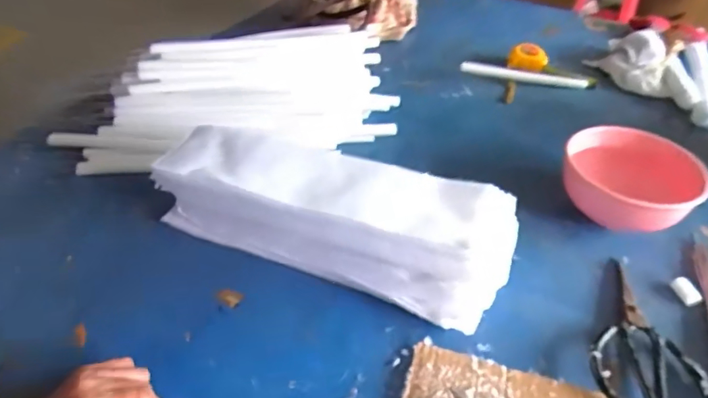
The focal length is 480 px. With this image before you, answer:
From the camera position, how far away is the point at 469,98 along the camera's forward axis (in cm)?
81.5

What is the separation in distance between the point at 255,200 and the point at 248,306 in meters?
0.108

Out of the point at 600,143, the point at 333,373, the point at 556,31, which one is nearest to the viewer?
the point at 333,373

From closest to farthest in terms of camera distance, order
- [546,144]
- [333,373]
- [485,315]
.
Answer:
[333,373] → [485,315] → [546,144]

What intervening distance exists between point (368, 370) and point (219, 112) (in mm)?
418

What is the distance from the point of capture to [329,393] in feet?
1.365

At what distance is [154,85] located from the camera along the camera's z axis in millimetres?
674

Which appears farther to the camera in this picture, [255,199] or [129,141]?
[129,141]

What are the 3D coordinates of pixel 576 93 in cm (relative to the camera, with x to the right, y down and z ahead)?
(38.7, -18.3, 82.8)

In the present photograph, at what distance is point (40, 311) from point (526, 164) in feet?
2.099

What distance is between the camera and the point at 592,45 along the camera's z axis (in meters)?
0.996

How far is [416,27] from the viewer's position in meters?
1.037

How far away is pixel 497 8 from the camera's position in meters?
1.134

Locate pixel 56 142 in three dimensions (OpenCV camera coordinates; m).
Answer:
(-0.405, -0.077, 0.656)

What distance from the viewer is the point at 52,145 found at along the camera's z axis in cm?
65.5

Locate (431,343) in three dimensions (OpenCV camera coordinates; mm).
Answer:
(72, 135, 453)

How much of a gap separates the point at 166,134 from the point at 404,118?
34.6 centimetres

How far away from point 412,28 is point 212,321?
2.551 ft

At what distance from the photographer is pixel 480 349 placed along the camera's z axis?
455 millimetres

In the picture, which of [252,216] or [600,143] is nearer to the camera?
[252,216]

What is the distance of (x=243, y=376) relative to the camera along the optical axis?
0.423 m

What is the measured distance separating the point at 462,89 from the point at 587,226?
13.91 inches
